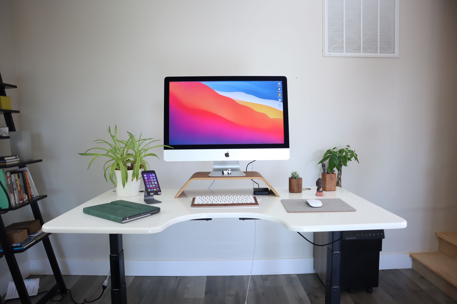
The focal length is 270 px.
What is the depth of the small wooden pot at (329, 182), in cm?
174.2
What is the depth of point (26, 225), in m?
1.831
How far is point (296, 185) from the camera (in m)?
1.662
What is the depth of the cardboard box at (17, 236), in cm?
167.7
